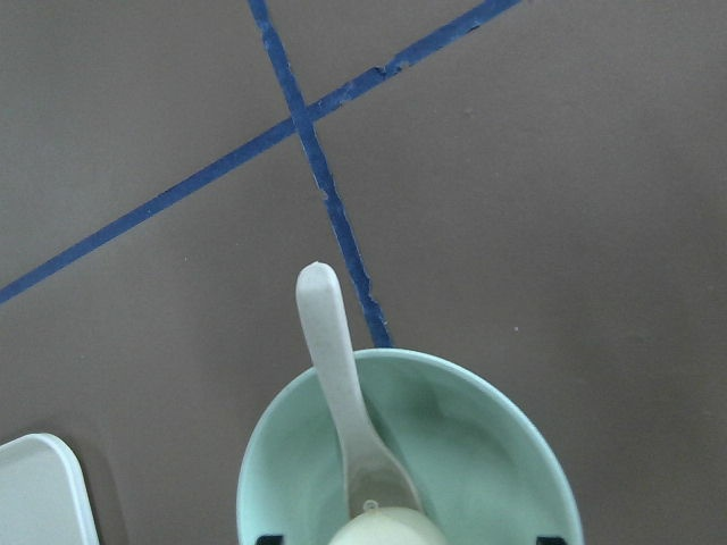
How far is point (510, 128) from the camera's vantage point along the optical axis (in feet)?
0.796

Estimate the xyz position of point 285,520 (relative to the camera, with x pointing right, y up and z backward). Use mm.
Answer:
(-35, -111, -234)

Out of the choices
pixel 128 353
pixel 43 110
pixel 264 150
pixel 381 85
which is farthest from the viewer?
pixel 43 110

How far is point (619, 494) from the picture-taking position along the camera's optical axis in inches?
8.65

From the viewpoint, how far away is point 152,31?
326 mm

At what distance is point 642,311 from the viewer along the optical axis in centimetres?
22.0

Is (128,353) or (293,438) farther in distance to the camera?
(128,353)

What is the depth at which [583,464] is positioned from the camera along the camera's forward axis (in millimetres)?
225

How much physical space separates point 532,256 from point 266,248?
0.140m

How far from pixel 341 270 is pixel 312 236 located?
0.081 feet

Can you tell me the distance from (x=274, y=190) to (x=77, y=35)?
192mm

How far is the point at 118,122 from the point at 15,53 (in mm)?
119

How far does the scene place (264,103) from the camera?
29.3 cm

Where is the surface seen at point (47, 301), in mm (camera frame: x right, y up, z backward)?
(-212, -20, -350)

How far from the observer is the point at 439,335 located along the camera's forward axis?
251mm

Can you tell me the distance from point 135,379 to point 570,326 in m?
0.249

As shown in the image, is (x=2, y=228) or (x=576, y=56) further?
(x=2, y=228)

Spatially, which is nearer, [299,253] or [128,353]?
[299,253]

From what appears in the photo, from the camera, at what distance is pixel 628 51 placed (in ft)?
0.740

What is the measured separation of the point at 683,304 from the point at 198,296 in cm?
24.4

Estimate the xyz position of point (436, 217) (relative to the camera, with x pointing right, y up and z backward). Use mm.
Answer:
(35, 26, -254)

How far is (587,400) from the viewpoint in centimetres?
22.6

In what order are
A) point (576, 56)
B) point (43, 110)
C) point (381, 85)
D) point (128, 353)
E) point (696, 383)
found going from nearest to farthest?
1. point (696, 383)
2. point (576, 56)
3. point (381, 85)
4. point (128, 353)
5. point (43, 110)
